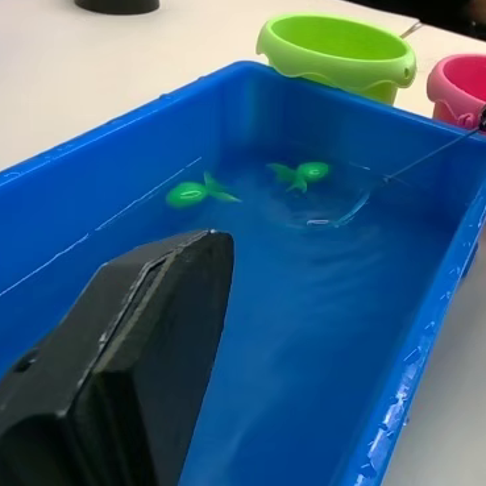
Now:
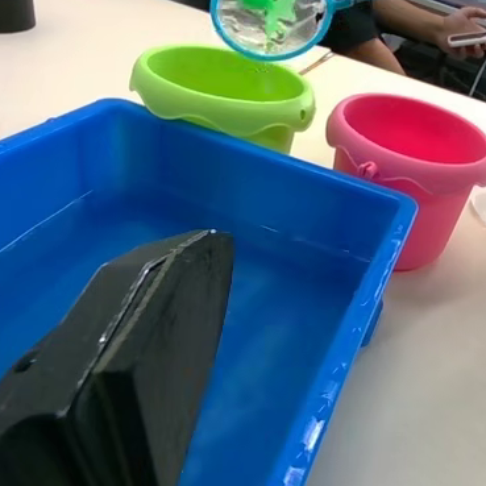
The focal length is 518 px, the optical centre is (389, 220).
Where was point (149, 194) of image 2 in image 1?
[272, 145]
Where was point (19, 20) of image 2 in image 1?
[147, 2]
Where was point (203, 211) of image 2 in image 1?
[318, 159]
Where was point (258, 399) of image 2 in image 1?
[373, 313]
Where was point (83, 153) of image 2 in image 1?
[222, 107]
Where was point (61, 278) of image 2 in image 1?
[208, 210]
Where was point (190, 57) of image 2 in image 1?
[304, 24]
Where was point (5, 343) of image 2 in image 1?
hidden
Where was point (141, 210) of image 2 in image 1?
[266, 159]
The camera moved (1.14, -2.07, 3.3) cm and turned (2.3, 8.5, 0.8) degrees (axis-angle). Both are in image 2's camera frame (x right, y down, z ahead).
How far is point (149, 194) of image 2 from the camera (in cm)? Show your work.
Match in image 1: (272, 145)
Lens distortion: small
Corrected for the turn = (272, 145) rotated by (-2.3, -8.5, -0.8) degrees = (188, 165)
Disparity in x = 188 - 149 = 39 px
Pixels from centre = 188 - 389 = -201 px
Depth = (focal length * move right - pixels from centre * move ahead) / disparity = (518 * 1.14 - (-201) * 3.3) / 39 = (590.52 - (-663.3)) / 39 = 1253.82 / 39 = 32.1 cm
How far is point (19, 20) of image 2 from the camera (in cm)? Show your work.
Match in image 1: (147, 2)
Lens distortion: too large to triangulate
Estimated depth ~ 54.9 cm
